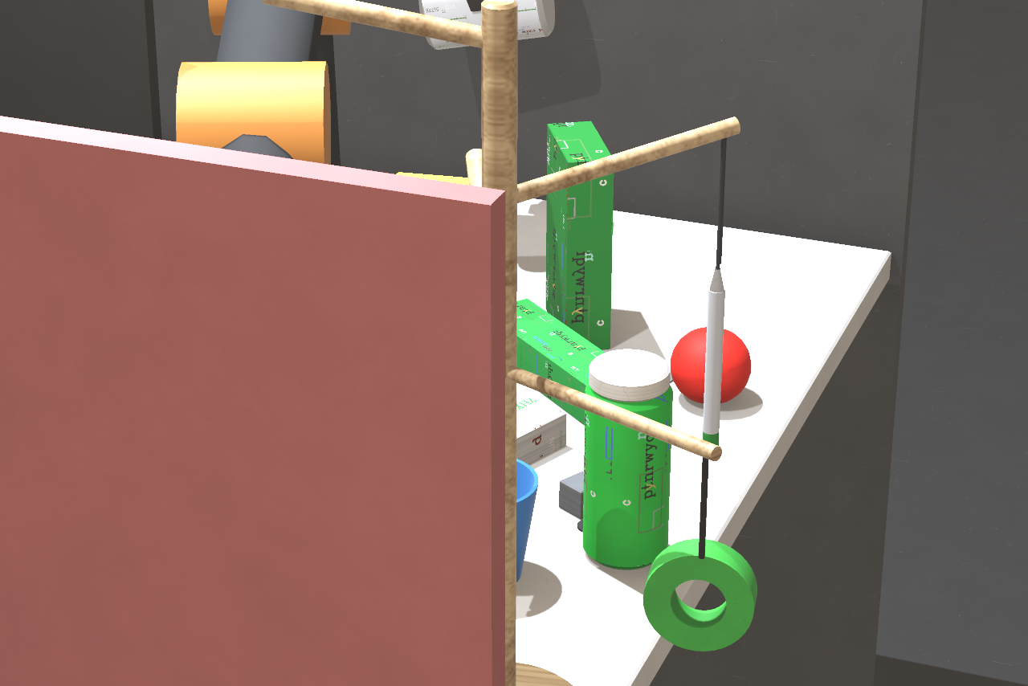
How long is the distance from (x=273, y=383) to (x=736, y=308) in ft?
3.043

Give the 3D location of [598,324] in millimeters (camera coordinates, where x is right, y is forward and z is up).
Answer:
(71, 2075, 16)

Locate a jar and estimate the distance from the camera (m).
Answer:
[626, 462], 1.722 m

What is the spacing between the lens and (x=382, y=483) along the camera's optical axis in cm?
129.5

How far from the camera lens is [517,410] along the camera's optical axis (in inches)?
75.76

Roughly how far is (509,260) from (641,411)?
295mm

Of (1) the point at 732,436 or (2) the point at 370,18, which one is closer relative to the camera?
(2) the point at 370,18

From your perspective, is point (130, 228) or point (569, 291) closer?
point (130, 228)

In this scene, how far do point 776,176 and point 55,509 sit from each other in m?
1.063

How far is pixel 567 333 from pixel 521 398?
10.6 cm

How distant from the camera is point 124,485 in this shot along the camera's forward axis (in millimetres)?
1358

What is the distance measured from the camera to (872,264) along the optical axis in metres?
2.246

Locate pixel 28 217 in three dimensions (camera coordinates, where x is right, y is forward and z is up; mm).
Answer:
(-256, 1306, 66)

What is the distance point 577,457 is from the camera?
1.917 metres

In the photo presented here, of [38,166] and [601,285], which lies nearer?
[38,166]

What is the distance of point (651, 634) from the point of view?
5.549 feet

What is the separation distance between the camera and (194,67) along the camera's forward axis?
1.652 meters

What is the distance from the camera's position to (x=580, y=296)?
2.061 m
